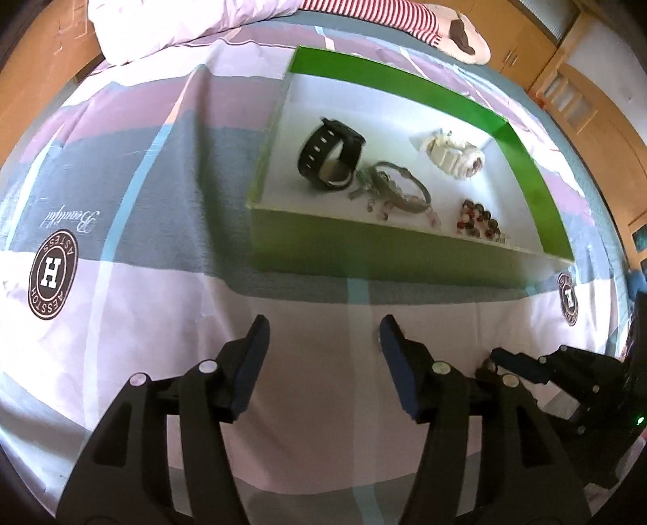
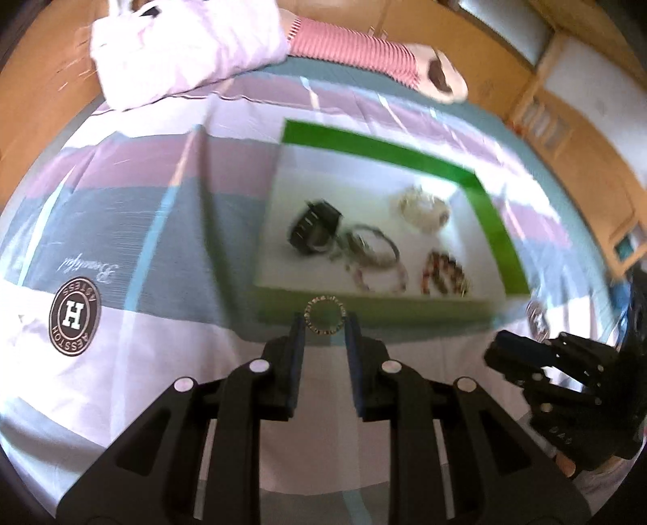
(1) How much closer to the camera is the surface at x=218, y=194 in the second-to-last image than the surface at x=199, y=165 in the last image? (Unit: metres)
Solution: 0.088 m.
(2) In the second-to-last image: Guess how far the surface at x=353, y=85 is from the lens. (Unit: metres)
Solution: 0.215 m.
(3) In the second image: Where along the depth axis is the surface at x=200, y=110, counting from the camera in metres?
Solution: 0.341 m.
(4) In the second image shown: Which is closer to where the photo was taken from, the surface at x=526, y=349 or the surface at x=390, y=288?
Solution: The surface at x=526, y=349.
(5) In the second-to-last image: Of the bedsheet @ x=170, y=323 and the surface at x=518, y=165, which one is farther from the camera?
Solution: The surface at x=518, y=165.
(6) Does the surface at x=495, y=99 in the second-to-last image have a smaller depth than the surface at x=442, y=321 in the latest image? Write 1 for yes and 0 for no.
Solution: 0
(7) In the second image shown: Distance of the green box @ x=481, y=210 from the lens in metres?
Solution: 0.287 m.
